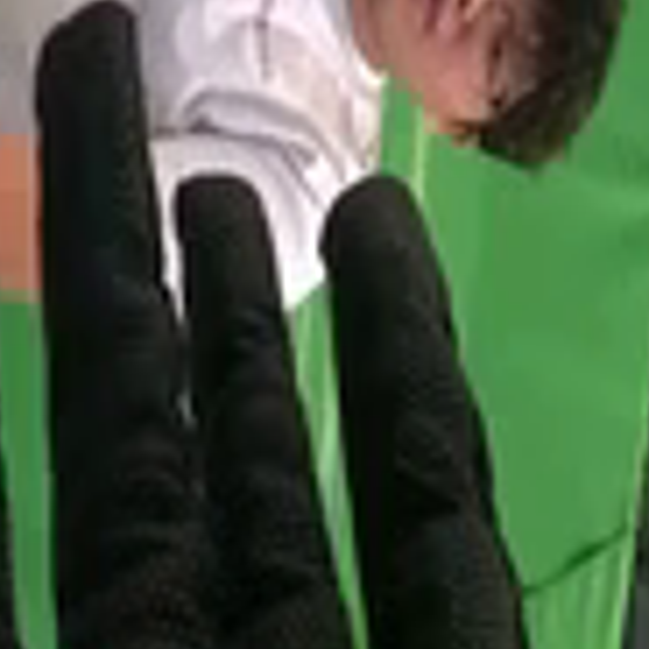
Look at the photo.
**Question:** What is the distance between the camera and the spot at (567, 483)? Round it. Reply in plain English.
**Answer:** The estimated depth of the spot at (567, 483) from the camera is 164 centimeters.

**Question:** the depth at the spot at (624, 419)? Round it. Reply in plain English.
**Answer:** Measured from the camera, the spot at (624, 419) is 166 centimeters away.

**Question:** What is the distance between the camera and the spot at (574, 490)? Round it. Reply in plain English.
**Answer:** The camera sees the spot at (574, 490) at a depth of 164 centimeters.

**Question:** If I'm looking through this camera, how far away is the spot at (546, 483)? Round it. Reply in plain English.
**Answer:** The depth of the spot at (546, 483) is 163 centimeters.

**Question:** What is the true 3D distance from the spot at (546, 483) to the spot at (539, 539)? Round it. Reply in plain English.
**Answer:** In the real scene, the spot at (546, 483) and the spot at (539, 539) are separated by 6 centimeters, point to point.

